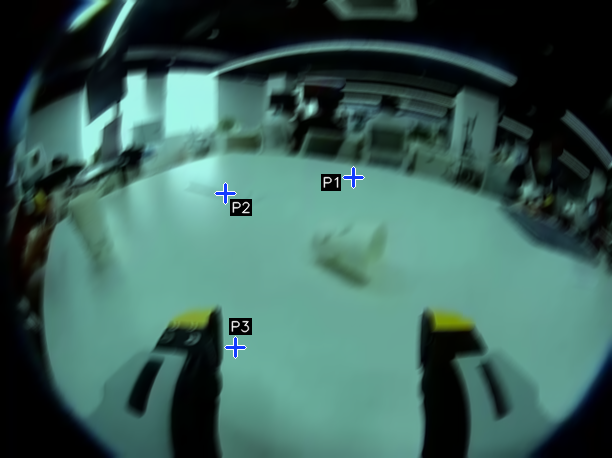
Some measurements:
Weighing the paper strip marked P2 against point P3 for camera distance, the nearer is point P3.
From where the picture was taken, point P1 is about 27.4 in away.
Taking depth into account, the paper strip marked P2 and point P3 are 17.1 in apart.
